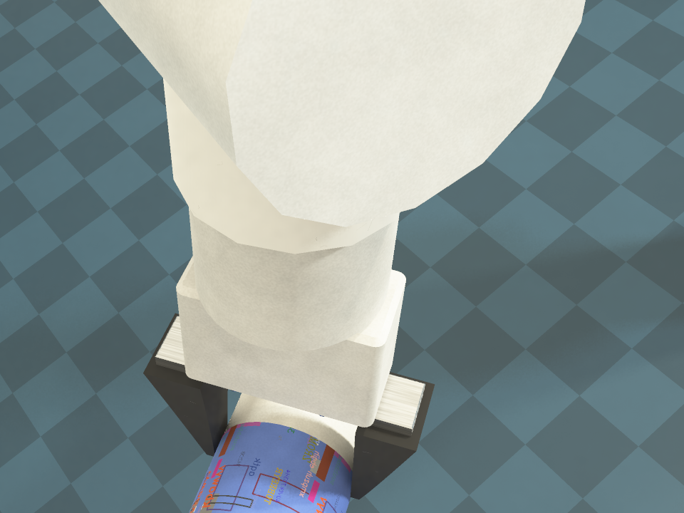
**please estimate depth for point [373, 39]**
18.7 cm

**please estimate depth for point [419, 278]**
74.3 cm

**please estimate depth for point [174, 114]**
24.4 cm

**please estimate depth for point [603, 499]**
61.5 cm

